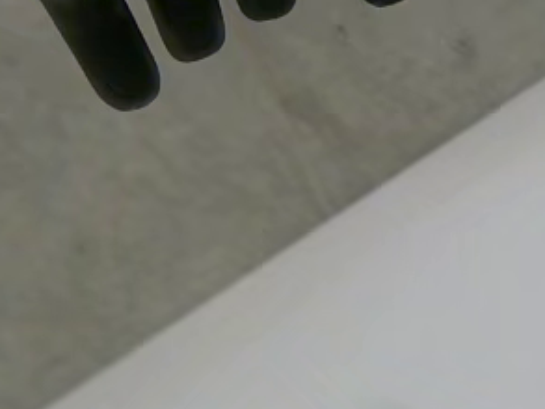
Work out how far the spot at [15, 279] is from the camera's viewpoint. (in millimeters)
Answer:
Approximately 644 millimeters.
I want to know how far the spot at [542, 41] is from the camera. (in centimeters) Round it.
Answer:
Close to 76 centimeters.
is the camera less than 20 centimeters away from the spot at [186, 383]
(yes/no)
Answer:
No.
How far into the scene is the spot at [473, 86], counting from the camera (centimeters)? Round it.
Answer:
The camera is 74 centimeters from the spot at [473, 86].
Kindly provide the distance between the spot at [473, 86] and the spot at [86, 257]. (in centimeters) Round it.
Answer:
Approximately 41 centimeters.
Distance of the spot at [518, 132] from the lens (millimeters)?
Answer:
I'd estimate 653 millimeters.
